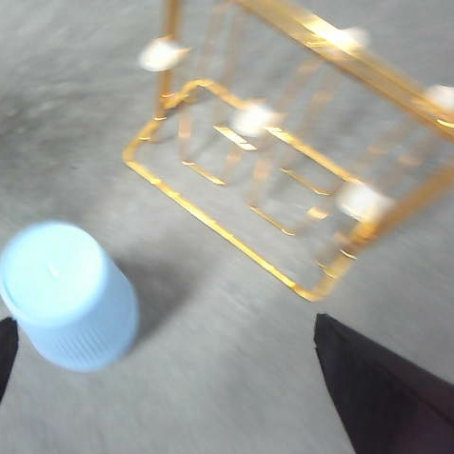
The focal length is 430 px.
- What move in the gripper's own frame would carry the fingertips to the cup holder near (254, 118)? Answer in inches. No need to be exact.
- The cup holder near (254, 118) is 2 inches to the right, 1 inch up and 7 inches forward.
